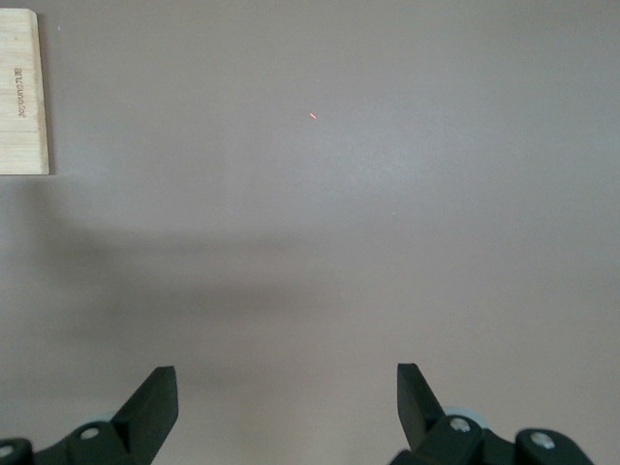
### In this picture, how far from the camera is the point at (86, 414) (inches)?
25 in

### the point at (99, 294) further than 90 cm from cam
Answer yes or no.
no

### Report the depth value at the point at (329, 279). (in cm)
60 cm

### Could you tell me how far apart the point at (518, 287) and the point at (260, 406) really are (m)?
0.47 m

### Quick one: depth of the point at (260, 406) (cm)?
63 cm

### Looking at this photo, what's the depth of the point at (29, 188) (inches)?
23 in

